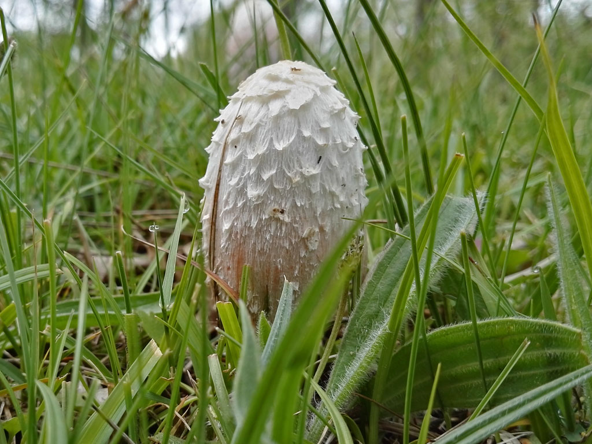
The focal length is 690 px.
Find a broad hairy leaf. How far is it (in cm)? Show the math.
Position in the image: (384, 298)
Opposite edges: (311, 433), (457, 198)
Span in the image = √((457 − 311)² + (433 − 198)²) = 277 px
Real span ≈ 8.8 cm
Distance from the camera = focal length × real span / span in the image = 690 × 8.8 / 277 = 21.9 cm
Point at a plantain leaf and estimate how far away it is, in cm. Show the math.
Position in the image: (496, 353)
Opposite edges: (388, 384), (581, 341)
Span in the image = √((581 − 388)² + (384 − 341)²) = 198 px
Real span ≈ 5.8 cm
Distance from the camera = focal length × real span / span in the image = 690 × 5.8 / 198 = 20.2 cm
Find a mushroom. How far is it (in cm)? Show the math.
Position in the image: (279, 181)
Opposite edges: (251, 314), (306, 64)
Span in the image = √((306 − 251)² + (314 − 64)²) = 256 px
Real span ≈ 9.1 cm
Distance from the camera = focal length × real span / span in the image = 690 × 9.1 / 256 = 24.5 cm
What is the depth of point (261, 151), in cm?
24.0
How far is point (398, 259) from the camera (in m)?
0.23
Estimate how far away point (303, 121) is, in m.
0.24
